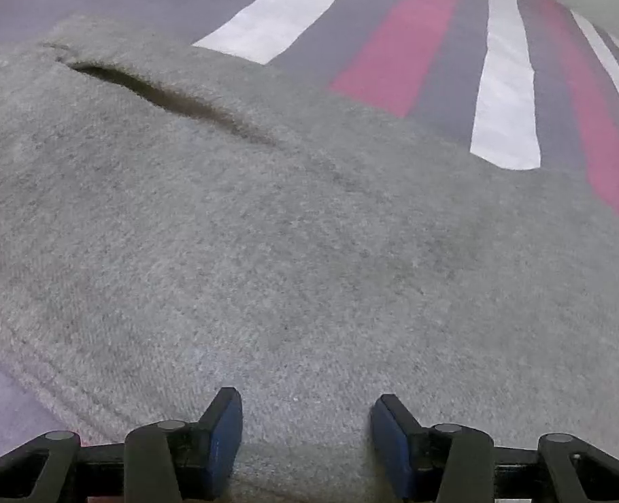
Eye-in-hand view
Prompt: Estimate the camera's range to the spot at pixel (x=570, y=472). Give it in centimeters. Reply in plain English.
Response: The distance between the lens and the spot at pixel (x=570, y=472) is 7.6 centimetres.

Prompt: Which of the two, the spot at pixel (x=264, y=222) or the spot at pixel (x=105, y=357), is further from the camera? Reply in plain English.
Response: From the camera's viewpoint, the farther of the spot at pixel (x=264, y=222) and the spot at pixel (x=105, y=357) is the spot at pixel (x=264, y=222).

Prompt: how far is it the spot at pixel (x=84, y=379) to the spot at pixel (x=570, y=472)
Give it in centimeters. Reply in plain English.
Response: The spot at pixel (x=84, y=379) and the spot at pixel (x=570, y=472) are 13.2 centimetres apart.

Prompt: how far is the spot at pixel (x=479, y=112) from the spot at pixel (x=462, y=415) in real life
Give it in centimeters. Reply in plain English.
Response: The segment joining the spot at pixel (x=462, y=415) and the spot at pixel (x=479, y=112) has a length of 27.6 centimetres.

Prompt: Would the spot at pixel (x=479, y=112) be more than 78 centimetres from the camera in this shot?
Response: no

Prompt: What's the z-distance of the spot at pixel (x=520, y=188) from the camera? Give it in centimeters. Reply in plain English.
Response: The z-distance from the camera to the spot at pixel (x=520, y=188) is 27.8 centimetres.

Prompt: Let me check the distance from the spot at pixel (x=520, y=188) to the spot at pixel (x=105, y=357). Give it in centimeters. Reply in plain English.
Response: Measured point to point, the spot at pixel (x=520, y=188) and the spot at pixel (x=105, y=357) are 24.2 centimetres apart.

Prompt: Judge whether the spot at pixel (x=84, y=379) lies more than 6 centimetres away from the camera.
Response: yes

